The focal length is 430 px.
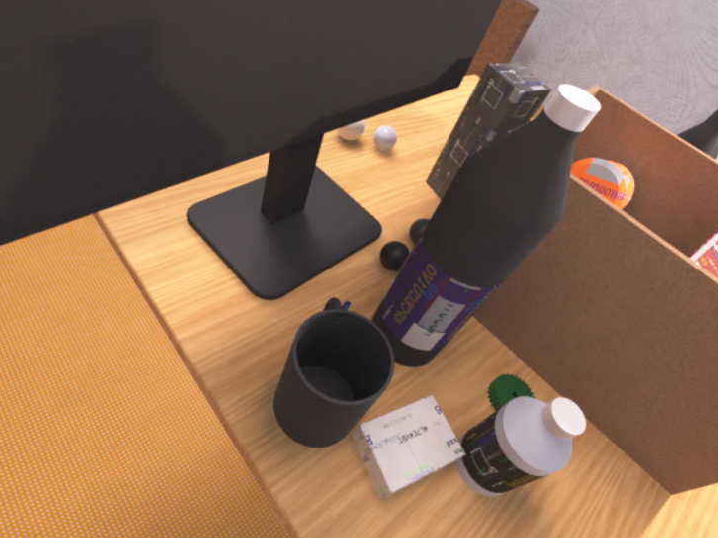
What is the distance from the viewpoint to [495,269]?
359mm

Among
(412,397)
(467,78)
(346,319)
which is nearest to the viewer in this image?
(346,319)

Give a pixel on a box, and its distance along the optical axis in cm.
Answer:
(407, 445), 40.5 cm

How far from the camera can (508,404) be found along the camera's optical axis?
15.24 inches

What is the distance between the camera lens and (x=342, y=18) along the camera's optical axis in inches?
14.81

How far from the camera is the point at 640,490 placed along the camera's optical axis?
48.2cm

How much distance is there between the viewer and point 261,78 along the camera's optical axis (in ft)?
1.165

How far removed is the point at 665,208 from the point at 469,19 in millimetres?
361

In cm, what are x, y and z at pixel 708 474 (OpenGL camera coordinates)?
(35.7, -21.1, -45.1)

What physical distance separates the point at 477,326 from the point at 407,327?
15.6 cm

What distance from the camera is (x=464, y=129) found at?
63.0cm

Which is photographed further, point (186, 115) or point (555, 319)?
point (555, 319)

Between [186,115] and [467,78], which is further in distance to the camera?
[467,78]

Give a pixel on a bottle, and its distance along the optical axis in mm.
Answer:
(519, 445), 360 mm

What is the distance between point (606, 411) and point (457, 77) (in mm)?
473

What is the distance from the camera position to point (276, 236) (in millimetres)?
542

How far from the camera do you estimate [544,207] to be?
1.041 ft

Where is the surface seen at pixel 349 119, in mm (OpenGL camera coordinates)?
(-11, 170, -496)

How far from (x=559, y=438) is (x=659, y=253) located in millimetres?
187

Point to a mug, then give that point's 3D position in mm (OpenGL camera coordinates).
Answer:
[334, 369], at (-26, -106, -455)
